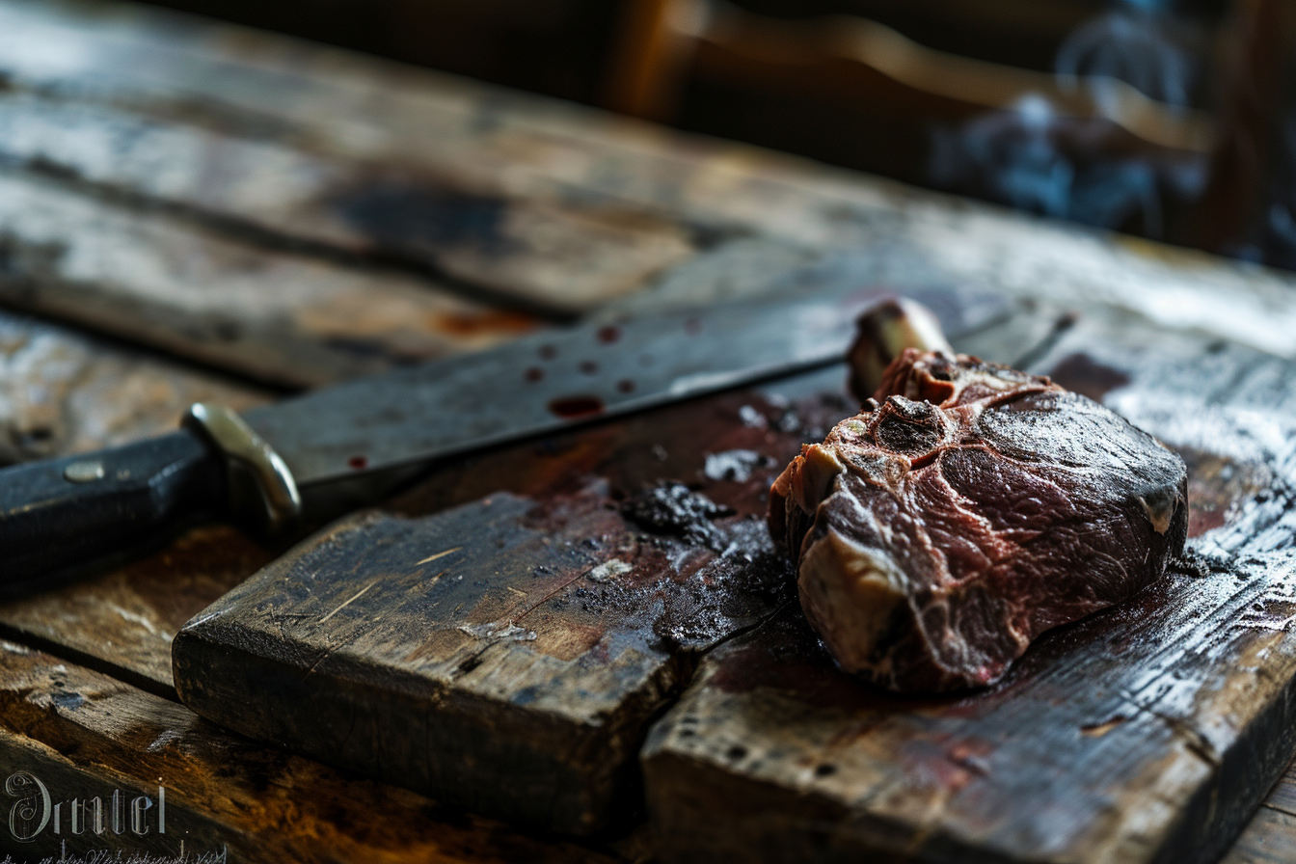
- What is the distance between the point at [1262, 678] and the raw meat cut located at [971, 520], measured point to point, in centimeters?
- 8.8 cm
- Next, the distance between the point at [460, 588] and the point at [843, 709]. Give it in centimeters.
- 12.3 cm
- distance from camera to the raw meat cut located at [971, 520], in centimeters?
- 43.2 cm
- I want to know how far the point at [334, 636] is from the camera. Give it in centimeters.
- 44.6 cm
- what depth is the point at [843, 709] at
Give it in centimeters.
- 41.4 cm
